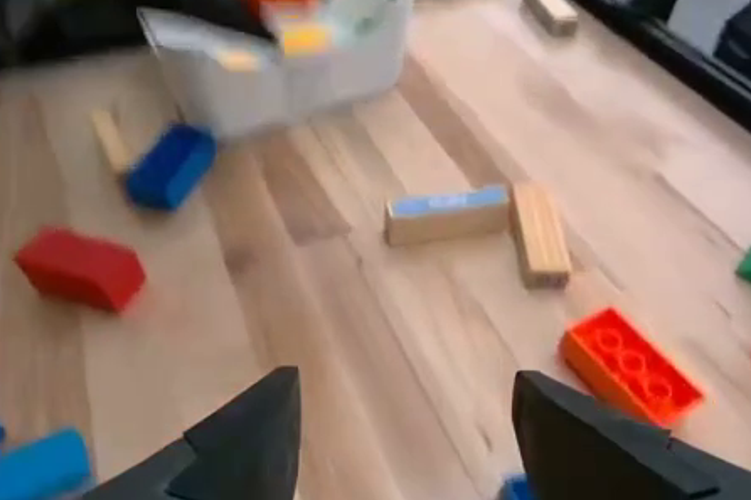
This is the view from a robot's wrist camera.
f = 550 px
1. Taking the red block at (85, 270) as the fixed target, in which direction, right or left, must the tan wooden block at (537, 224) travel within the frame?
Left
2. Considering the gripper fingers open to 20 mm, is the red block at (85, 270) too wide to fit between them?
Yes
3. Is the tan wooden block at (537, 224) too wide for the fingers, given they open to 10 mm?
Yes
